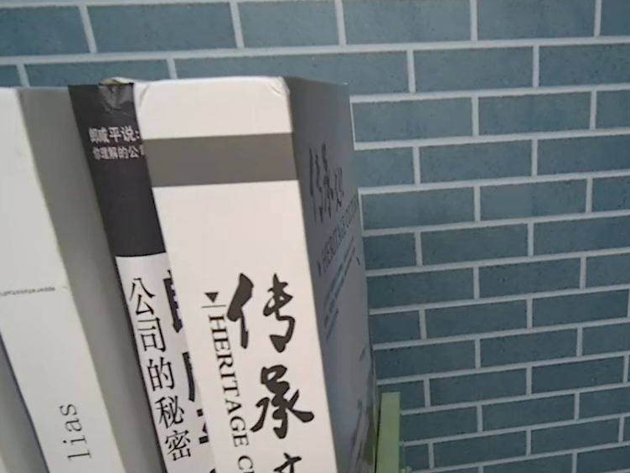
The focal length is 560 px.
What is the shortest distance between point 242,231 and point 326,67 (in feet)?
1.42

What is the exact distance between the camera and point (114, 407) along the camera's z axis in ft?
0.74

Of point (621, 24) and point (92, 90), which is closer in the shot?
point (92, 90)

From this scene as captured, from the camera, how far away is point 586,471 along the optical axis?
66.2 centimetres

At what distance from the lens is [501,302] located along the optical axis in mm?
621

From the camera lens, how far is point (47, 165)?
209mm

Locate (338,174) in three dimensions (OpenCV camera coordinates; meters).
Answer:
(0.013, -0.024, 0.263)

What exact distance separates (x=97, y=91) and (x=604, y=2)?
0.52 meters

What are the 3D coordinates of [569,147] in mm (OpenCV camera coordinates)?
(271, -91, 582)

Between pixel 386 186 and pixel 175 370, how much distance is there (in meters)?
0.41

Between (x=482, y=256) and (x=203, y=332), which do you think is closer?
(x=203, y=332)

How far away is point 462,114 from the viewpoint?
58.4 centimetres

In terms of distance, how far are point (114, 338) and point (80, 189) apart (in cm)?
5.0

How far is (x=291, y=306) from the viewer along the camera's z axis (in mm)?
189

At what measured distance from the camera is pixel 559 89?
57.1 centimetres

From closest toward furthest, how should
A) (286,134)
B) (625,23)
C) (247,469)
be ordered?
(286,134), (247,469), (625,23)

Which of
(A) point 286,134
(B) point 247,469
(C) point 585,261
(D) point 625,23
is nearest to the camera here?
(A) point 286,134

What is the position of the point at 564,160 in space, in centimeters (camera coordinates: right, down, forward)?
(26.8, -7.8, 58.5)

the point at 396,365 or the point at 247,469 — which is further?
the point at 396,365

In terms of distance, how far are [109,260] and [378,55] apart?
41.1 centimetres

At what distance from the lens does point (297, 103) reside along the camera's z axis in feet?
0.62

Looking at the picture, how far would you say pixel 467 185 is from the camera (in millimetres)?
598
